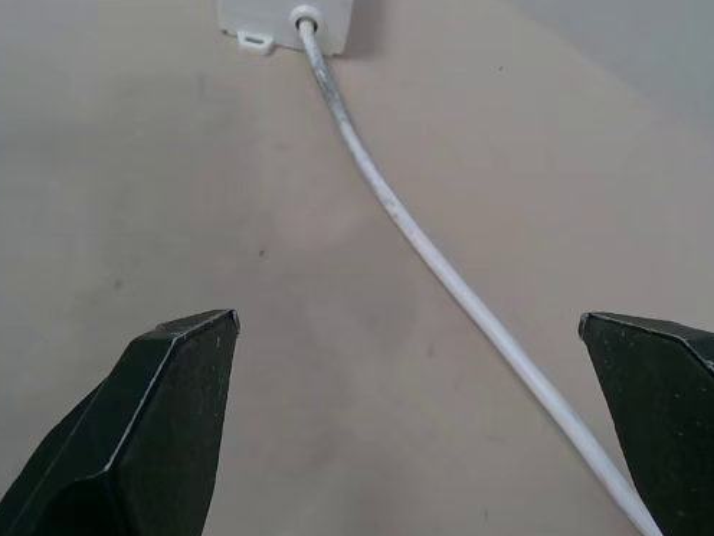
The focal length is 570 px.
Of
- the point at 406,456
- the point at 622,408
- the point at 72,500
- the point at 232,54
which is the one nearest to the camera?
the point at 72,500

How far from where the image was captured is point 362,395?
0.578 feet

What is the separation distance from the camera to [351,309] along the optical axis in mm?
193

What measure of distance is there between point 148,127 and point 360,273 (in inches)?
3.83

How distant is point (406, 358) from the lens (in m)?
0.188

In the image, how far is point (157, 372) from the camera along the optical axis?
2.81 inches

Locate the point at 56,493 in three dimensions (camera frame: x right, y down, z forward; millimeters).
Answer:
(-31, 23, 58)

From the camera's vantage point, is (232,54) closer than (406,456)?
No

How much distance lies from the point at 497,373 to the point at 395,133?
109 mm

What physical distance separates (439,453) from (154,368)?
0.392 ft

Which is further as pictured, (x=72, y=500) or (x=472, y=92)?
(x=472, y=92)

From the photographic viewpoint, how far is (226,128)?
8.76 inches

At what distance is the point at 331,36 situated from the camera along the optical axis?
9.81 inches

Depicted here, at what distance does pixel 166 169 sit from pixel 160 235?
0.095 ft

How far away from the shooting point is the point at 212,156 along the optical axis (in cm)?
21.4

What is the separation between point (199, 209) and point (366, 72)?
106 millimetres

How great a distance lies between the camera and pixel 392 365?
185 millimetres

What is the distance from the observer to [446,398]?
183 millimetres

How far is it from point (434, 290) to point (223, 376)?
119 millimetres

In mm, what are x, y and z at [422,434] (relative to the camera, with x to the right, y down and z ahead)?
(20, 51, 173)

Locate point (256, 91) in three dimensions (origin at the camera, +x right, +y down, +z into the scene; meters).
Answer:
(-0.041, -0.073, 0.236)

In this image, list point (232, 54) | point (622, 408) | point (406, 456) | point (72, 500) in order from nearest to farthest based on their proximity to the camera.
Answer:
point (72, 500)
point (622, 408)
point (406, 456)
point (232, 54)
